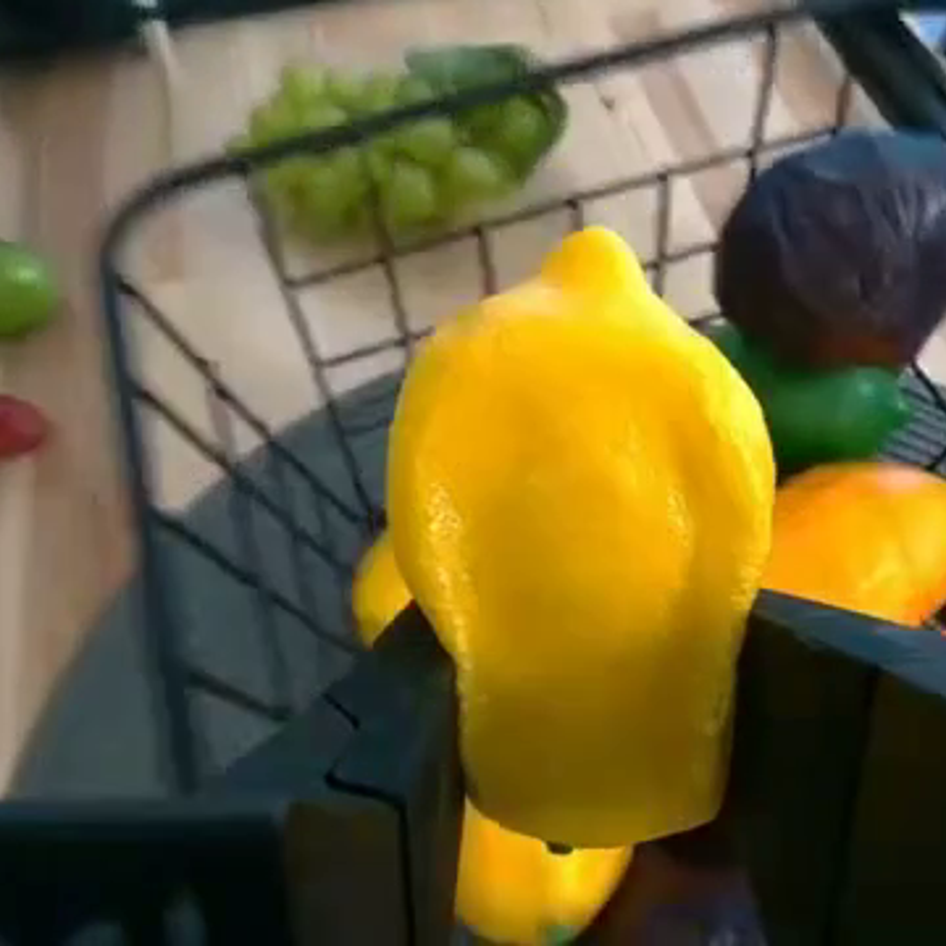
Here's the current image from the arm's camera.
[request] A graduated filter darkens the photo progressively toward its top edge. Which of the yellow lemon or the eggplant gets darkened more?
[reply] The eggplant
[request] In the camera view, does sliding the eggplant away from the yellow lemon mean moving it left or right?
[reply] Right
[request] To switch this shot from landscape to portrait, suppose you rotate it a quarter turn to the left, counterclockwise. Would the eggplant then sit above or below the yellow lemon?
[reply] Above
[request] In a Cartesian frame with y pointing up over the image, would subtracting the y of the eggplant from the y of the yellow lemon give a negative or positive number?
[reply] Negative
